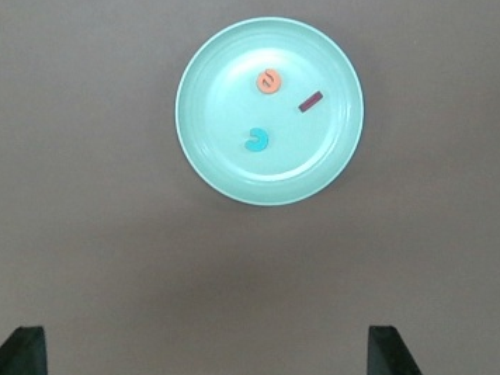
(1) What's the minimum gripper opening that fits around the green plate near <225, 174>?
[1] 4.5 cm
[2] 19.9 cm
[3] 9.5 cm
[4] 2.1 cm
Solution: [2]
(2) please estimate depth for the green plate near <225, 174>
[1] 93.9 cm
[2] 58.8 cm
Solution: [2]
